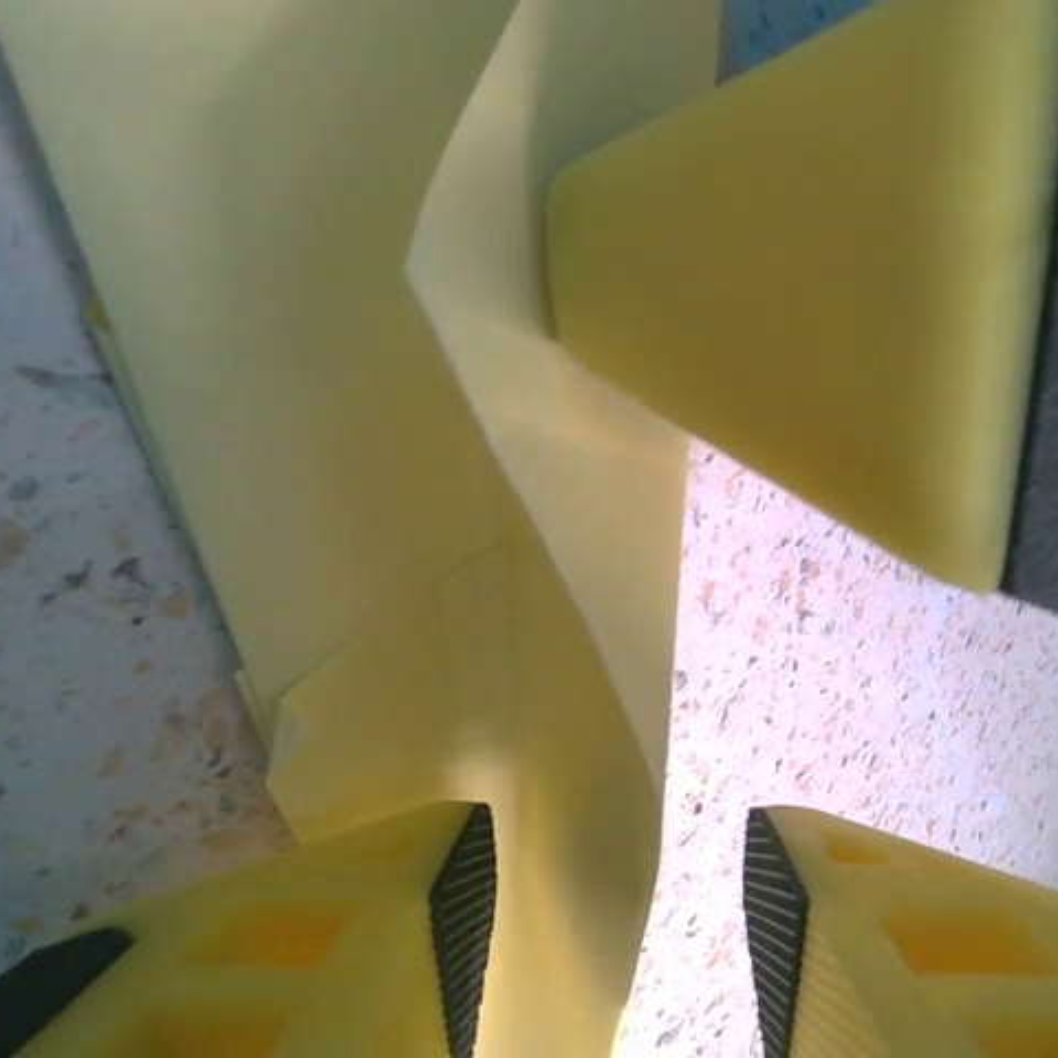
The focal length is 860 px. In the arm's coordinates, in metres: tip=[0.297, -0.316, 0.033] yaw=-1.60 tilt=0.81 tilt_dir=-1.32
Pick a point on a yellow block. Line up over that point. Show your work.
Yellow block: at (796, 263)
Going straight down, the gripper lands at: (530, 787)
Gap right in the picture ≈ -0.011 m (as if seen from straight overhead; perspective puts the point's pixel right of the landing spot)
Gap up in the picture ≈ 0.060 m
Picture right, in the arm's axes = (cos(yaw), sin(yaw)) = (cos(-1.60), sin(-1.60)) = (-0.029, -1.000)
Picture up, in the arm's axes = (-sin(yaw), cos(yaw)) = (1.000, -0.029)
Move = gap right × picture right + gap up × picture up = -0.011 × (-0.029, -1.000) + 0.060 × (1.000, -0.029) = (0.060, 0.009) m
New position = tip + move = (0.297, -0.316) + (0.060, 0.009) = (0.357, -0.307) m
Distance to move = √(0.060² + 0.009²) = 0.061 m
Already lined up (within 0.02 m)? 0.061 ≥ 0.02, so no
